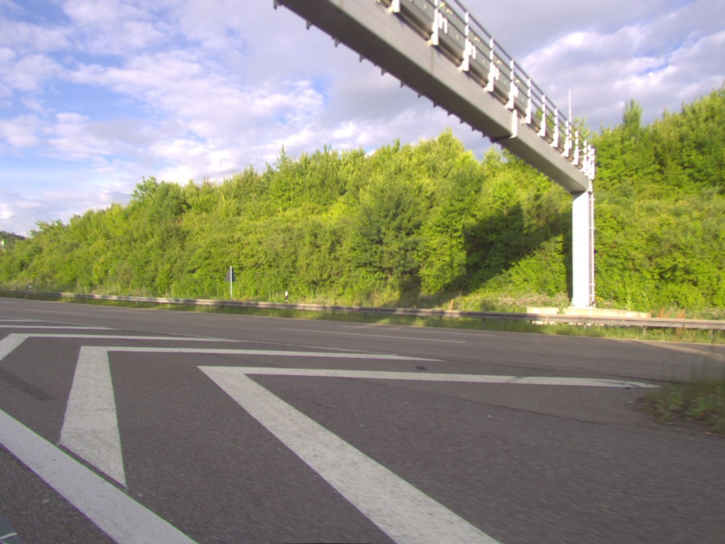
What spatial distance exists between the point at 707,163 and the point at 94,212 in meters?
78.5

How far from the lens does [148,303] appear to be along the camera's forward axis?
3189cm

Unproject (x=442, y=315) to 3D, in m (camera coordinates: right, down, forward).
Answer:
(3.67, 1.95, 21.15)

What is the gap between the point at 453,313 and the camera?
20867 mm

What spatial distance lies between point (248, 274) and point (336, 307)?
8.68 meters

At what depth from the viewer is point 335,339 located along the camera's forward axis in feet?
41.1

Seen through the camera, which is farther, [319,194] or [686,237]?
[319,194]

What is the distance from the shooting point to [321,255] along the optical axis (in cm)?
3046

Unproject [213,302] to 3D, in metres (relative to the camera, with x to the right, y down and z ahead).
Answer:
(-10.88, 2.13, 32.16)

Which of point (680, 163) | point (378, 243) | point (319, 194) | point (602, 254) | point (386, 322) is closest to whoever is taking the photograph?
point (386, 322)

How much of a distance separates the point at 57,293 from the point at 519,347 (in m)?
46.3

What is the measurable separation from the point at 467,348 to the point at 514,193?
755 inches

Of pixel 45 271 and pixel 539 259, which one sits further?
pixel 45 271

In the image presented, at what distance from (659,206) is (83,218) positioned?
7574cm

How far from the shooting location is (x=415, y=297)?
2821 cm

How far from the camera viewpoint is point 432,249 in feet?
91.8

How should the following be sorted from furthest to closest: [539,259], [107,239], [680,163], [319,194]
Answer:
[107,239] → [319,194] → [680,163] → [539,259]

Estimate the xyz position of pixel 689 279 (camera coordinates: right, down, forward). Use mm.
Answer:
(14811, 312, 21701)

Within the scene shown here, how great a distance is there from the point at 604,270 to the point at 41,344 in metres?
23.6

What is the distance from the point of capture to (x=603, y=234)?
24.4 metres

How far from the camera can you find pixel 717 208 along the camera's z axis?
23991mm

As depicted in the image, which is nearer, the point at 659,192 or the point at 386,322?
the point at 386,322

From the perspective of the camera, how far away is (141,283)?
130ft
